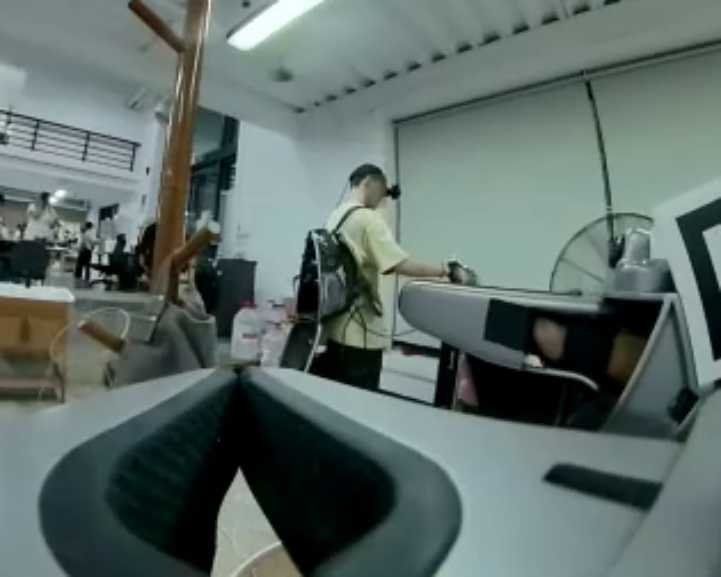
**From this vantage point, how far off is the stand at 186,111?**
0.35 m

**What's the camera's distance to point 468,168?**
3.37 m

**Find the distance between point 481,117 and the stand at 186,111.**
3.50 m

